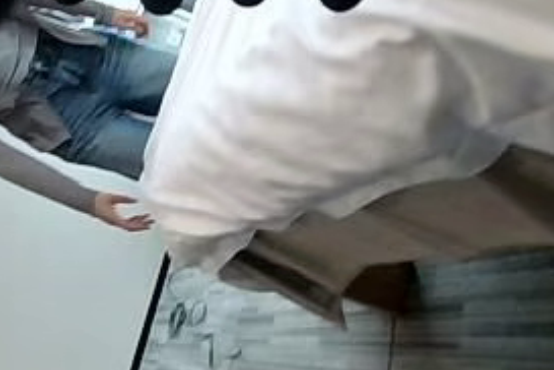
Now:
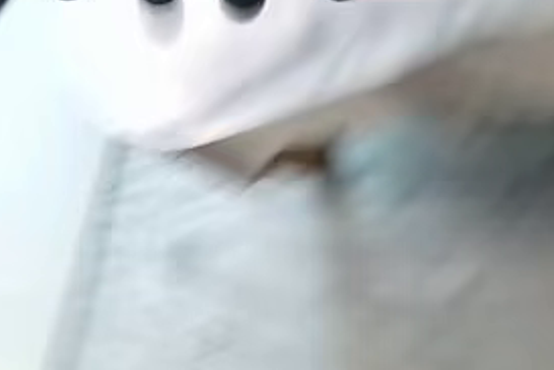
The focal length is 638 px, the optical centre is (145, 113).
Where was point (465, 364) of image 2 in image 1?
out of view
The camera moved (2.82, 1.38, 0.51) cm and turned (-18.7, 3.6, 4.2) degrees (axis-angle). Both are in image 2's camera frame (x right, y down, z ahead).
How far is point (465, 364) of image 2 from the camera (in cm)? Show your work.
Match in image 1: out of view, so can't triangulate
Estimated depth ≈ 73.5 cm
